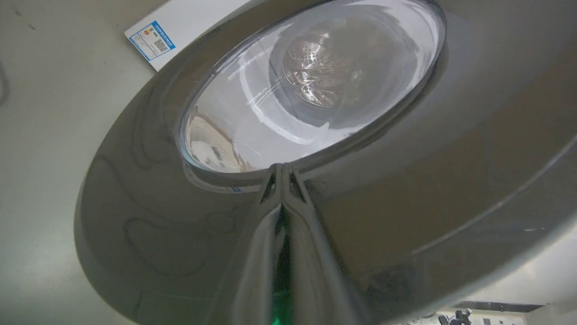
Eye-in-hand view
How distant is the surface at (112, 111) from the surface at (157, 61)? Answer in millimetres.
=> ~189 mm.
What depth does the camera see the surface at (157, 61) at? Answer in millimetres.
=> ~588 mm.
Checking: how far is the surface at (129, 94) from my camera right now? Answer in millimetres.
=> ~533 mm.
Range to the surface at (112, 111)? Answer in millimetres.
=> ~495 mm.
